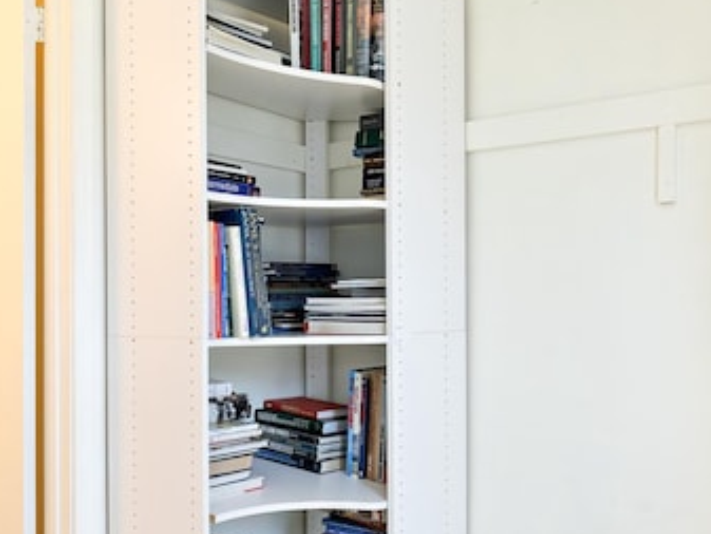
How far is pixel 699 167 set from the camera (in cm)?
194

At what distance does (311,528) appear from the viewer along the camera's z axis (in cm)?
270

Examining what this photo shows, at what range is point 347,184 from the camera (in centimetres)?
270

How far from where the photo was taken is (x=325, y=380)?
2.70 meters

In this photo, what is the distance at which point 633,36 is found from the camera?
2.06 meters

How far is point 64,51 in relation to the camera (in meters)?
2.09

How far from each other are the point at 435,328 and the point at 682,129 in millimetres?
794

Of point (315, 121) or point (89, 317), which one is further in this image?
point (315, 121)

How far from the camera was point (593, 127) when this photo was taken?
2.08 metres

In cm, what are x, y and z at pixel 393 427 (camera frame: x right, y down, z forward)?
(10, 41, 204)

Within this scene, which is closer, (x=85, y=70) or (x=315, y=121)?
(x=85, y=70)

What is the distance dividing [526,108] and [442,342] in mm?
679

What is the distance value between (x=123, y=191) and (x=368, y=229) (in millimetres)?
832

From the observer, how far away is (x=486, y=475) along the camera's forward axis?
2.26 meters

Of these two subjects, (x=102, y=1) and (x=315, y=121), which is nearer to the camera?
(x=102, y=1)

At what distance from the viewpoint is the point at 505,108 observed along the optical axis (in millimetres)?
2275

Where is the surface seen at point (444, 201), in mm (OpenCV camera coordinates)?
(245, -177, 2231)

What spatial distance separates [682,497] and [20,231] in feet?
5.86

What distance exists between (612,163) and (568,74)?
0.28 meters

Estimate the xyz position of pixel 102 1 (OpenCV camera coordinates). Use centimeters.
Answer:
(-64, -67, 214)

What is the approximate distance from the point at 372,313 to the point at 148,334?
0.56m
